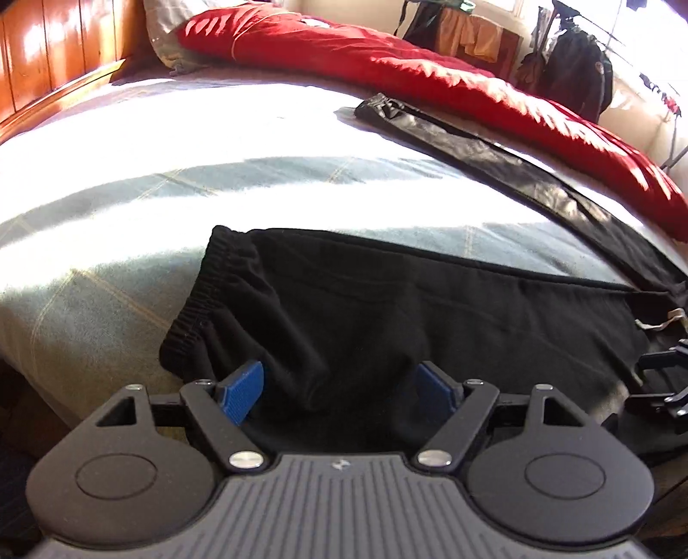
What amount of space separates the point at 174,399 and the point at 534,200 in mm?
496

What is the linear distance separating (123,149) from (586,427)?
1.668 feet

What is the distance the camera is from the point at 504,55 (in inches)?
50.58

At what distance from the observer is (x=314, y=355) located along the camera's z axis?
19.5cm

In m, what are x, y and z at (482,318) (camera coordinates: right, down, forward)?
(0.113, 0.022, 0.238)

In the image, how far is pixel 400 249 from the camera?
26.6 centimetres

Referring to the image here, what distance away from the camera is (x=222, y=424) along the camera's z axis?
74 mm

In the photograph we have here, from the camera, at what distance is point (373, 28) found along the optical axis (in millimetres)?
1605

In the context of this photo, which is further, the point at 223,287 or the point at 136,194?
the point at 136,194

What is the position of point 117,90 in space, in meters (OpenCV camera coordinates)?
(-0.577, -0.518, 0.554)

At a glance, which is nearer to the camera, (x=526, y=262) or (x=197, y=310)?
(x=197, y=310)

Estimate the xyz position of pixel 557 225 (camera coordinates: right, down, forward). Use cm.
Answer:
(31.5, -9.4, 38.1)

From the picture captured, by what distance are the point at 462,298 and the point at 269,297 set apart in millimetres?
151

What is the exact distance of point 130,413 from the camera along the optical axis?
3.04 inches

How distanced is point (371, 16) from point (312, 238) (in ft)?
7.421

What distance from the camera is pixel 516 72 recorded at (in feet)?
4.771

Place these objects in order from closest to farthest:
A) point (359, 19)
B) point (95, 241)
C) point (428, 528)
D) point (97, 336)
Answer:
point (428, 528) < point (97, 336) < point (95, 241) < point (359, 19)

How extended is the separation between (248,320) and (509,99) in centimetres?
79.4

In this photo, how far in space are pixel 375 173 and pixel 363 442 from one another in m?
0.302

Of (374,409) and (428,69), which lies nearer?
(374,409)

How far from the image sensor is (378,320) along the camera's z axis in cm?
22.1

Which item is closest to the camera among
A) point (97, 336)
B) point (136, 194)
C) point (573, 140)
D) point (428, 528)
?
point (428, 528)

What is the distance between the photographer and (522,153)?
0.577 m
